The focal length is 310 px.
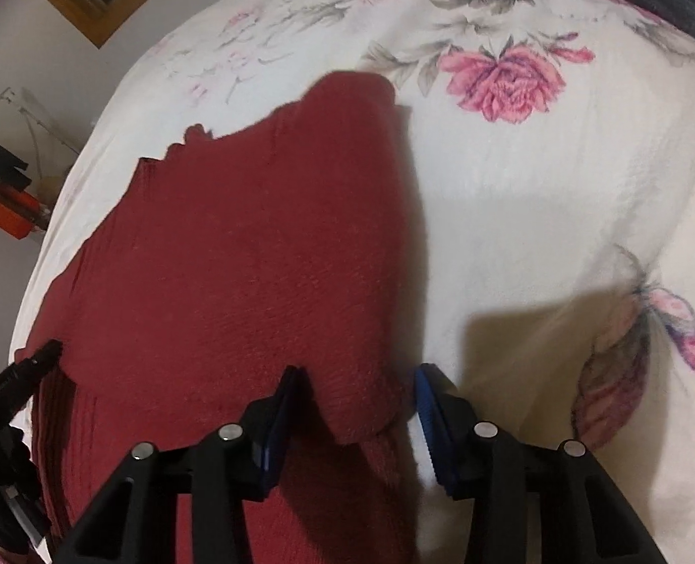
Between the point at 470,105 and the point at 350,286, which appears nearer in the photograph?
the point at 350,286

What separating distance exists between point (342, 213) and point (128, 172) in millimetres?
430

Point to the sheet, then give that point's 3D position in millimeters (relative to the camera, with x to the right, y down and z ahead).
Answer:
[535,201], at (79, -35, 110)

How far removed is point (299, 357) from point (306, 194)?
0.238ft

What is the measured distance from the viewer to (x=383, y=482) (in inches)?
3.47

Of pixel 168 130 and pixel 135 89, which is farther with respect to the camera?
pixel 135 89

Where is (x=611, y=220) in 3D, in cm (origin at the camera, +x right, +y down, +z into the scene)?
(10.5, -2.6, 8.9)

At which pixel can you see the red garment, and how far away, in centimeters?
(237, 251), 16.5 centimeters

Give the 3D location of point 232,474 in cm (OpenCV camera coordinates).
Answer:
(-2.9, 4.7, 6.1)

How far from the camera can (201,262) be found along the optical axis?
177 millimetres

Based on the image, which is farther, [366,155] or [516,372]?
[366,155]

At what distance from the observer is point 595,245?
0.090 m

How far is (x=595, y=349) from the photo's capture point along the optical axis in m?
0.078

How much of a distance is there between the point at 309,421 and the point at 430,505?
0.175 ft

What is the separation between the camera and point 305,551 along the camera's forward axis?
0.083 m

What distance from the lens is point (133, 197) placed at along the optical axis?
28.2 cm

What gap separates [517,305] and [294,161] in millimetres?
122

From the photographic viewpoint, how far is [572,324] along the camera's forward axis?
0.086 m

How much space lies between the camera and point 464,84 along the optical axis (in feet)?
0.502
